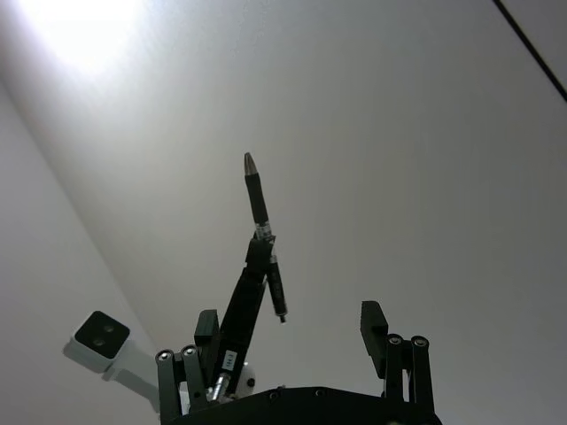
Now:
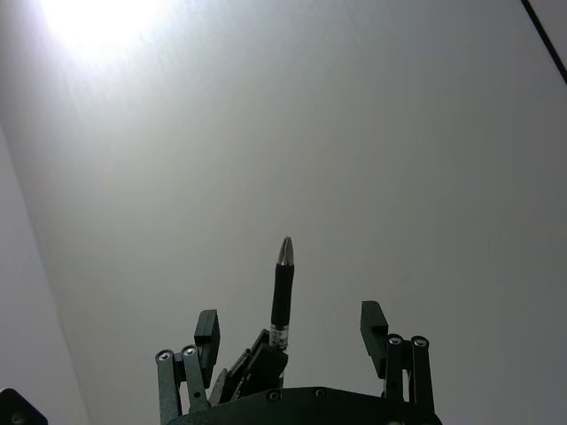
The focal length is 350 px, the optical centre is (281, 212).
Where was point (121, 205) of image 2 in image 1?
[146, 184]
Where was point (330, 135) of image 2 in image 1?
[301, 83]
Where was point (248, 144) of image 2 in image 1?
[236, 107]
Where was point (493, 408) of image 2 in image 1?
[468, 282]
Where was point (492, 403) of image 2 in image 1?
[466, 278]
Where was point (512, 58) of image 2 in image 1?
out of view
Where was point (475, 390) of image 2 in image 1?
[452, 271]
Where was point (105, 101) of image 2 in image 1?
[111, 96]
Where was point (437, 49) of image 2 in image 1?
out of view
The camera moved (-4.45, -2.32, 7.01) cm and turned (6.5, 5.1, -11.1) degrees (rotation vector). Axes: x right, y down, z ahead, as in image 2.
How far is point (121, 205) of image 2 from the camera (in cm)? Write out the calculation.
Match in image 1: (146, 184)
Lens distortion: small
With the camera's turn undone = (146, 184) rotated by (-6.5, -5.1, 11.1) degrees = (115, 194)
Shift in y = 194 - 205 = -11 px
Pixels from centre = 194 - 212 = -18 px
Depth = (focal length * move down - pixels from centre * move ahead) / shift = (350 * (-2.32) - (-18) * 7.01) / (-11) = (-812 - (-126.18)) / (-11) = -685.82 / (-11) = 62.3 cm
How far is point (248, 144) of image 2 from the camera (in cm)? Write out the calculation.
Match in image 1: (236, 107)
Lens distortion: small
With the camera's turn undone = (236, 107) rotated by (-6.5, -5.1, 11.1) degrees = (223, 138)
Shift in x = 223 - 248 = -25 px
Pixels from centre = 223 - 281 = -58 px
Depth = (focal length * move right - pixels from centre * move ahead) / shift = (350 * (-4.45) - (-58) * 7.01) / (-25) = (-1557.5 - (-406.58)) / (-25) = -1150.92 / (-25) = 46.0 cm
